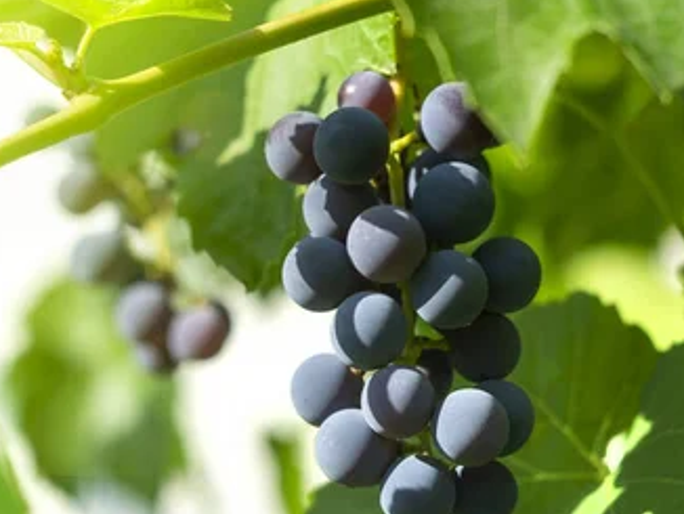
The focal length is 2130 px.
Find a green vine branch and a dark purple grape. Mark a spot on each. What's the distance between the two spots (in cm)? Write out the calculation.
Green vine branch: pixel (158, 82), depth: about 42.7 cm
Dark purple grape: pixel (353, 450), depth: about 46.4 cm
Difference across the image: about 8.4 cm
Depth difference = 46.4 - 42.7 = 3.7 cm
Distance = sqrt(difference across the image^2 + depth difference^2) = sqrt(8.4^2 + 3.7^2) = 9.2 cm
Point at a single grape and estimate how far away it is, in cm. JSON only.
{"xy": [454, 202], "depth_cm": 45.1}
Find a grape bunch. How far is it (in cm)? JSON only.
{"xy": [403, 307], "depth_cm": 46.4}
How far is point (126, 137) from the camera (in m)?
0.551
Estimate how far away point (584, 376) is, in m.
0.564
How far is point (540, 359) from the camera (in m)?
0.569
